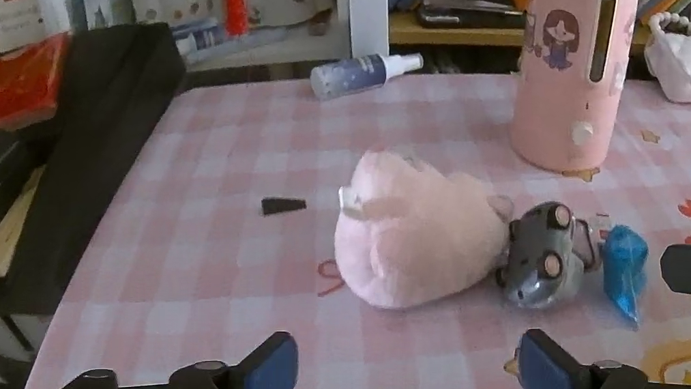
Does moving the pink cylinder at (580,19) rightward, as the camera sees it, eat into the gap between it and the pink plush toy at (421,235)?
no
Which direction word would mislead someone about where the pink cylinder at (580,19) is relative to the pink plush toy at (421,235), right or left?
left
